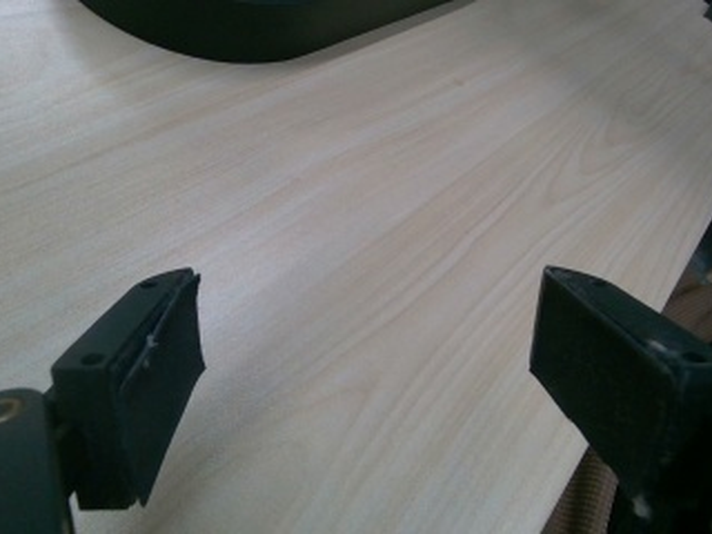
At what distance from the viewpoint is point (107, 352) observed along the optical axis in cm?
6.6

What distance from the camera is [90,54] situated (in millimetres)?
181

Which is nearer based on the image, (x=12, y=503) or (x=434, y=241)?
(x=12, y=503)

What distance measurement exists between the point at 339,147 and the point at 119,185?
0.091 meters

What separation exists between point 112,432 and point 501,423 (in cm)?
14.0

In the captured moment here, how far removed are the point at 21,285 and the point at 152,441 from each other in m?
0.089

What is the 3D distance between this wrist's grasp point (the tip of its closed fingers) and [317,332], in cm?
5.2

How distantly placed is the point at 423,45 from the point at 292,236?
159mm

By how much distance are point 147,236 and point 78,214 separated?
2.3 cm

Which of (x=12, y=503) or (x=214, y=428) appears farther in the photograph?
(x=214, y=428)

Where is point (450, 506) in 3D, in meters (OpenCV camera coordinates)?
(0.029, 0.074, 0.151)

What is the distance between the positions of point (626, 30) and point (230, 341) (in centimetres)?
40.3

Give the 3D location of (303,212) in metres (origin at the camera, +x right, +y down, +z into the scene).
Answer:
(-0.020, -0.021, 0.184)

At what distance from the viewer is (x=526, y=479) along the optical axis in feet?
0.541

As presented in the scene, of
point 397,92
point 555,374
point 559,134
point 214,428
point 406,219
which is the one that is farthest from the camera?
point 559,134

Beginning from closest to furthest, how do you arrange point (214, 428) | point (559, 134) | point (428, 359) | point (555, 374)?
point (555, 374)
point (214, 428)
point (428, 359)
point (559, 134)

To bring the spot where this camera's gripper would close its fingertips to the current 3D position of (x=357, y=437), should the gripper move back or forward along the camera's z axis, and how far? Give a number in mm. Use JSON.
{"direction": "forward", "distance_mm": 36}

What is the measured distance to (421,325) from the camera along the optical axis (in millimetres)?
179

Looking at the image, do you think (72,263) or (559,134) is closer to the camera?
(72,263)

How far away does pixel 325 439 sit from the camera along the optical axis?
0.146 metres

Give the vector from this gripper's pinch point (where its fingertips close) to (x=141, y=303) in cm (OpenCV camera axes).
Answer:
(-3.8, -0.1, -3.4)

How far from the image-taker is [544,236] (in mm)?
230

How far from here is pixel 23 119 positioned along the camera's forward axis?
0.517 ft

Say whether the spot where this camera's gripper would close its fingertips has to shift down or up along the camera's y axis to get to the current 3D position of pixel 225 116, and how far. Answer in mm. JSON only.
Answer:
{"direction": "up", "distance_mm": 69}

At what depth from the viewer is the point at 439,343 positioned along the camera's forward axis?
0.585ft

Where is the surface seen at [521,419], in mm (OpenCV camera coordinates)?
(58, 54, 176)

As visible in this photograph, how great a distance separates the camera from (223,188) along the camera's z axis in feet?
0.576
